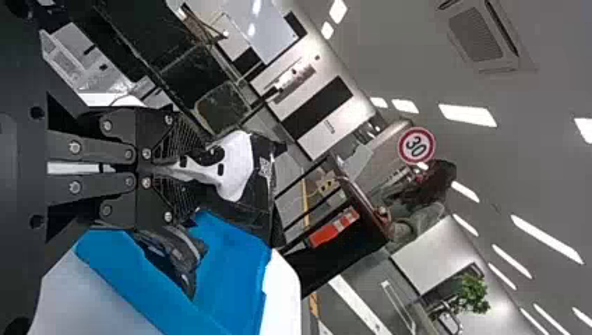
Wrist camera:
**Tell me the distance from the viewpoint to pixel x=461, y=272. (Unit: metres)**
Around 6.449 metres.

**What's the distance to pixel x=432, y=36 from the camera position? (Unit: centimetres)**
Around 335.0 centimetres.

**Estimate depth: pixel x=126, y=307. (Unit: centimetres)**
Around 32.1 centimetres.

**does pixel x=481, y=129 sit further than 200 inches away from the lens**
No.

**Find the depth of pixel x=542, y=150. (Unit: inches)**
Around 120.7 inches.

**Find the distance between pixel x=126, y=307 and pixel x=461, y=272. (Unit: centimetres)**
Around 744.0 centimetres.

